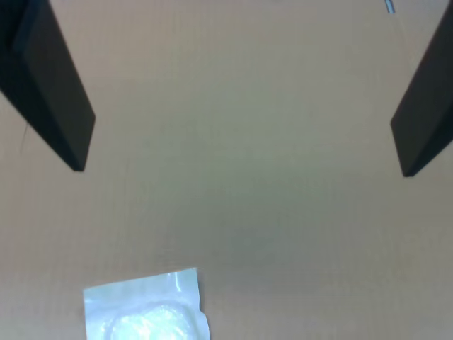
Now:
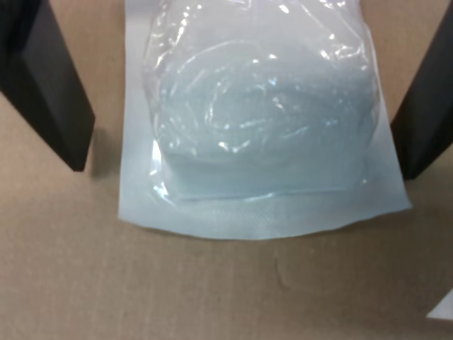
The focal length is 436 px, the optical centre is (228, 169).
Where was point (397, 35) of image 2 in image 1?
[222, 318]
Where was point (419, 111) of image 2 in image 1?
out of view
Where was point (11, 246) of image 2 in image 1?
out of view
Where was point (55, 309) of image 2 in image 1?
out of view
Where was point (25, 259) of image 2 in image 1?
out of view
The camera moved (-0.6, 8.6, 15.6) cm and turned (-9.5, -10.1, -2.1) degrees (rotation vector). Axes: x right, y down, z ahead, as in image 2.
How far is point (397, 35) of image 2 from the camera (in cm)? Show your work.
Same point in image 1: (222, 318)
Lens distortion: small
Without the rotation = (222, 318) rotated by (9.5, 10.1, 2.1) degrees = (294, 243)
Disparity in y = 243 − 35 = 208 px
Pixels from centre = 243 − 169 = 74 px
Depth = (focal length × move down − pixels from centre × move ahead) / disparity = (436 × 8.6 − 74 × 15.6) / 208 = (3749.6 − 1154.4) / 208 = 2595.2 / 208 = 12.5 cm
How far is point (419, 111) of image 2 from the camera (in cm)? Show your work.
Same point in image 1: out of view, so can't triangulate
Estimated depth ≈ 10.3 cm
